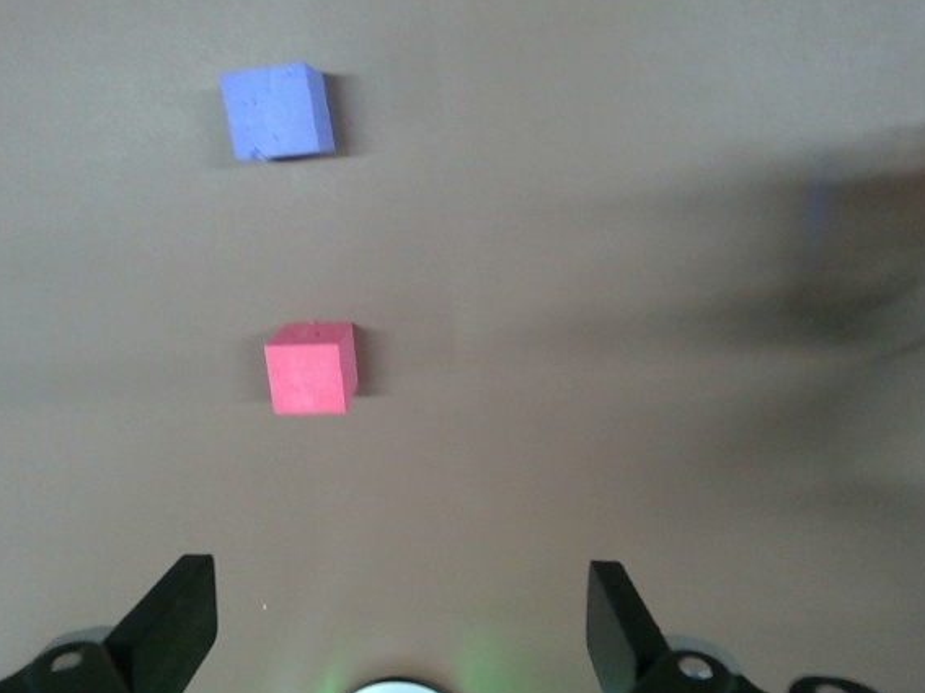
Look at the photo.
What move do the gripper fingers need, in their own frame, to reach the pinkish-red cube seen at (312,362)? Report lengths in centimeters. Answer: Estimate: 9.3 centimetres to the left, 2.8 centimetres up and 34.1 centimetres forward.
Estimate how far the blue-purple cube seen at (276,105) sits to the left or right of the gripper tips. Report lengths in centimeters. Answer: Close to 10.6 centimetres to the left.
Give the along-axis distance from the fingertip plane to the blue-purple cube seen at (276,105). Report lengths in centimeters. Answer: That'd be 29.5 centimetres.
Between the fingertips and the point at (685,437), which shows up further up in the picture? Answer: In the picture, the point at (685,437) appears further up.
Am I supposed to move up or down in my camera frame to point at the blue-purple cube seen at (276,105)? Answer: Shift up, then it points at the blue-purple cube seen at (276,105).
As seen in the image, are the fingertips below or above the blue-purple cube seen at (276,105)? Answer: In the image, the fingertips are below the blue-purple cube seen at (276,105).
